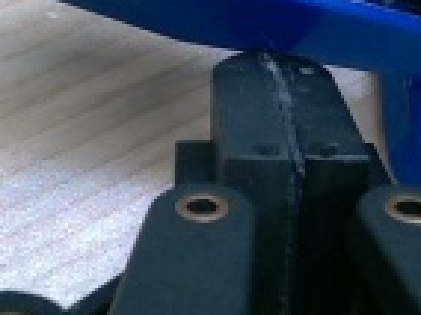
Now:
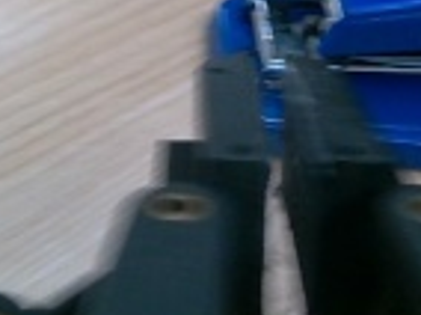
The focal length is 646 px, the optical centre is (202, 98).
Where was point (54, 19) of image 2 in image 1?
out of view
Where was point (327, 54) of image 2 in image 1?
out of view
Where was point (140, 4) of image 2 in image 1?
out of view
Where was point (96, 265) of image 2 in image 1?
out of view
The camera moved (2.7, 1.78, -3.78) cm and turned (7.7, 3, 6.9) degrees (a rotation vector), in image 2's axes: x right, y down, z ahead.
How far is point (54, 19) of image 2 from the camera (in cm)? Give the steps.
Match in image 1: out of view, so can't triangulate
Estimated depth ≈ 17.6 cm
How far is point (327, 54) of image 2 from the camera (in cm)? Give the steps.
Match in image 1: out of view, so can't triangulate
Estimated depth ≈ 15.0 cm
